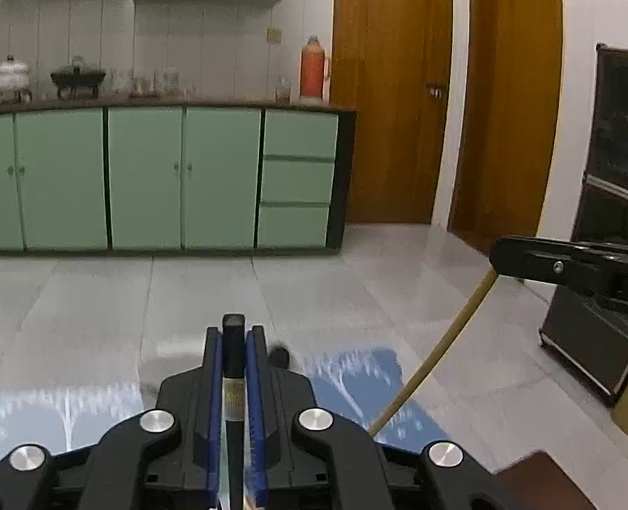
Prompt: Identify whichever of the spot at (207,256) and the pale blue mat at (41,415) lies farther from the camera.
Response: the spot at (207,256)

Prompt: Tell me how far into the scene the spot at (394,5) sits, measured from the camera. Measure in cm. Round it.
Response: 234 centimeters

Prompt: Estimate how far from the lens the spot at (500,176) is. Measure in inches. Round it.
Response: 101 inches

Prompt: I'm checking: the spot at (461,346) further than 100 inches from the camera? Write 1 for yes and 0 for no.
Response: 0

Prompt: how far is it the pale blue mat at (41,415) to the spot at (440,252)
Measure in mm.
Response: 2399 millimeters

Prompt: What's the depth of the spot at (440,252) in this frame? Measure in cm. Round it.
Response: 252 centimeters

